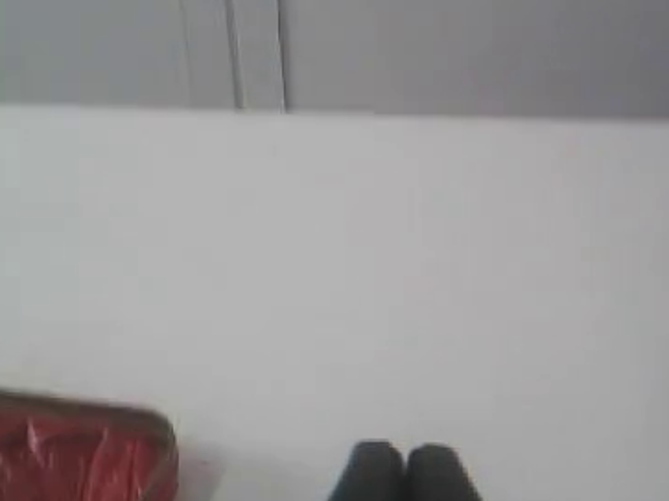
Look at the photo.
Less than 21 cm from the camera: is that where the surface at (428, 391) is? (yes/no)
No.
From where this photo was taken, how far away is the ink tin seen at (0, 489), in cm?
Maybe 37.9 cm.
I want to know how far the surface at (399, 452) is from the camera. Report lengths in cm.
Roughly 10.2 cm from the viewpoint.
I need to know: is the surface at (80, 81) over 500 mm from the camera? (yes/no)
Yes.
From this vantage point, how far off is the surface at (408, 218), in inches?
It's about 23.0 in away.
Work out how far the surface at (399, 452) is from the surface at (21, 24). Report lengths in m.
Best guess: 0.966 m.
